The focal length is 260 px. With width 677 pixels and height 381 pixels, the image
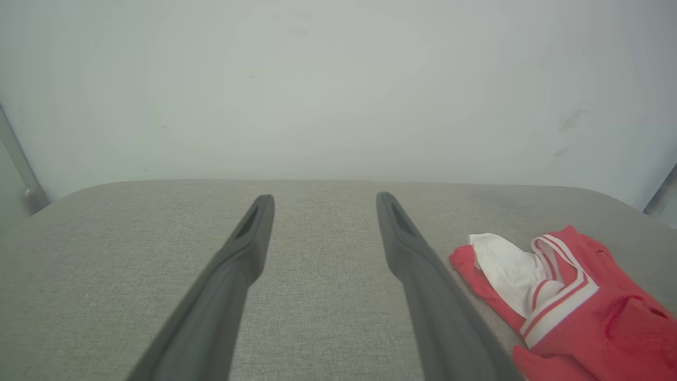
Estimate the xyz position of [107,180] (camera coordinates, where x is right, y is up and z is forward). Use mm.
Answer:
(-572, 7, 628)

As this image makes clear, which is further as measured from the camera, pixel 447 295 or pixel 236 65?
pixel 236 65

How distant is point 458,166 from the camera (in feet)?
2.348

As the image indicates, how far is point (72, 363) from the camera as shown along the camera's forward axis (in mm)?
186

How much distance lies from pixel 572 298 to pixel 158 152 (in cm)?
75.4

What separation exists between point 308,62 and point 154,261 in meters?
0.460

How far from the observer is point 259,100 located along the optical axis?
57.5 centimetres

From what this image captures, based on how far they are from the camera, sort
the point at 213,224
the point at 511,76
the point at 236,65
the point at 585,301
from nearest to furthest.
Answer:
the point at 585,301, the point at 213,224, the point at 236,65, the point at 511,76

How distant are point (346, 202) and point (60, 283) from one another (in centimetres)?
34.5

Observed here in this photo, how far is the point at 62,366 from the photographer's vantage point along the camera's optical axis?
0.183m

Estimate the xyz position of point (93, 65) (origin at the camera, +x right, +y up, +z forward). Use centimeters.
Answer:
(-50.0, 24.2, 50.9)

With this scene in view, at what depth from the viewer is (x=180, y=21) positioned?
49.3cm

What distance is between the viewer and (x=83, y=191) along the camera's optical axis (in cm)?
42.5

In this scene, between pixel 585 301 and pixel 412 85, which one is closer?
pixel 585 301

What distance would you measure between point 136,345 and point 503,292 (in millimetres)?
333

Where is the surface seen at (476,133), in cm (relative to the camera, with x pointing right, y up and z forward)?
(36.5, 12.9, 67.3)

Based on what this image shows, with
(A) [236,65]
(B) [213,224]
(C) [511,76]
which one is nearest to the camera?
(B) [213,224]

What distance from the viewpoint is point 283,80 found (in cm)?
56.2

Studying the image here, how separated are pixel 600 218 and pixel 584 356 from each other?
0.407 meters

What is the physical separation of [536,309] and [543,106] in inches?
26.14

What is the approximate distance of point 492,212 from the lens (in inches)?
16.25

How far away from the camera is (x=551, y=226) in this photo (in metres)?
0.391

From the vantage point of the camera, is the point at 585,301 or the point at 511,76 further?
the point at 511,76
